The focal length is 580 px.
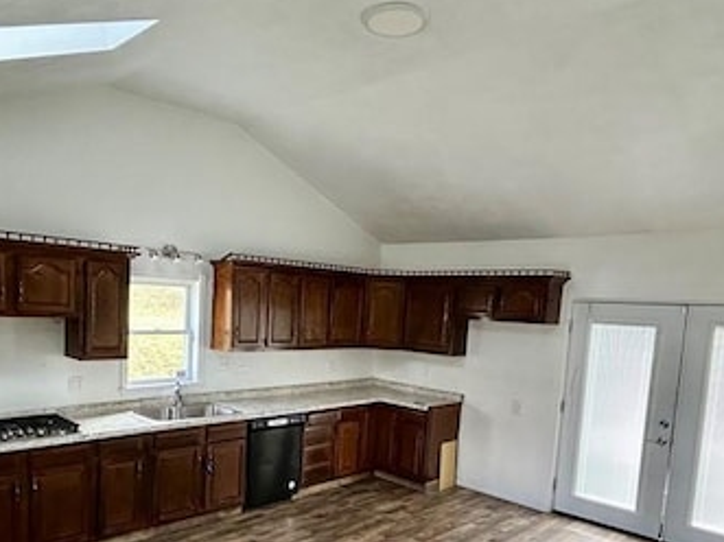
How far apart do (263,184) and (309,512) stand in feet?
9.97

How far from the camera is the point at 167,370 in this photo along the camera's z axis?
479 cm

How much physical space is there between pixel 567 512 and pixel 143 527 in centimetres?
371

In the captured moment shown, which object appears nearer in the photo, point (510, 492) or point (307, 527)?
point (307, 527)

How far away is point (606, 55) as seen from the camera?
3.39m

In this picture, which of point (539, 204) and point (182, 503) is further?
point (539, 204)

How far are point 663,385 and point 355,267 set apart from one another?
305 cm

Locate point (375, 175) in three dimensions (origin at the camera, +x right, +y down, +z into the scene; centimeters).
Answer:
(8, -79, 540)

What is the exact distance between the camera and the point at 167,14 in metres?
2.58

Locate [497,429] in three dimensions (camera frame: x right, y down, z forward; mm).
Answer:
(1307, 1591, 5723)

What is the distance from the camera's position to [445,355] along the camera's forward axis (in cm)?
606

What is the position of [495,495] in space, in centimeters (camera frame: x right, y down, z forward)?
(130, 224, 564)

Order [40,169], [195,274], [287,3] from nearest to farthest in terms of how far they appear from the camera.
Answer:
[287,3], [40,169], [195,274]

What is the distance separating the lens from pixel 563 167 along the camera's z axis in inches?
178

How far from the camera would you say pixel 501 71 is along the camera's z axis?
12.1 feet

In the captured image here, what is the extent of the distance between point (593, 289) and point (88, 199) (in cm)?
420

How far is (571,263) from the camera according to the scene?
5.46 m

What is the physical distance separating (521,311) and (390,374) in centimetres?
188

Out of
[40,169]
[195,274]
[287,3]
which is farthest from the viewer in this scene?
[195,274]

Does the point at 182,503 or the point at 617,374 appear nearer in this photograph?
the point at 182,503

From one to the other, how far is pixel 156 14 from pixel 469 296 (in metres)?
4.01

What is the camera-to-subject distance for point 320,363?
621 cm

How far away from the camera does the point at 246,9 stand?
3.02 m
